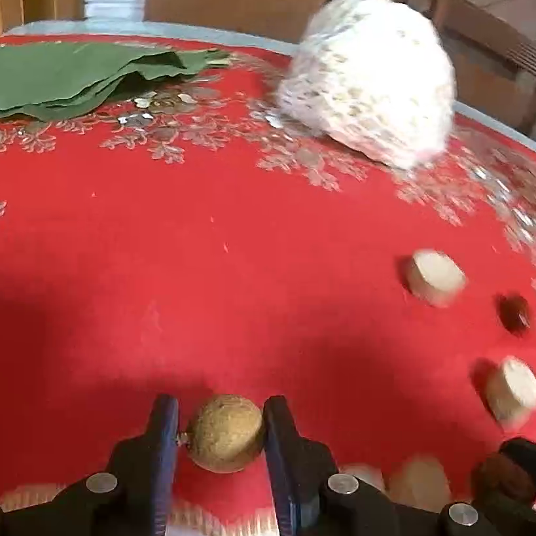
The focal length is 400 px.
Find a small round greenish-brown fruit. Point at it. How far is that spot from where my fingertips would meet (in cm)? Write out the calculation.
Where the fingertips would meet: at (218, 418), depth ~ 13.1 cm
Small round greenish-brown fruit: at (225, 430), depth ~ 10.4 cm
Ahead = object depth - fingertip depth = 10.4 - 13.1 = -2.7 cm
Right of the fingertips ~ 0.2 cm
Down from the fingertips ~ -0.4 cm
Total distance = sqrt(ahead**2 + right**2 + down**2) = sqrt((-2.7)**2 + 0.2**2 + (-0.4)**2) = 2.7 cm
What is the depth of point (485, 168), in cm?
33.6
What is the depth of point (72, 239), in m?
0.20
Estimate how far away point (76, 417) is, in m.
0.15
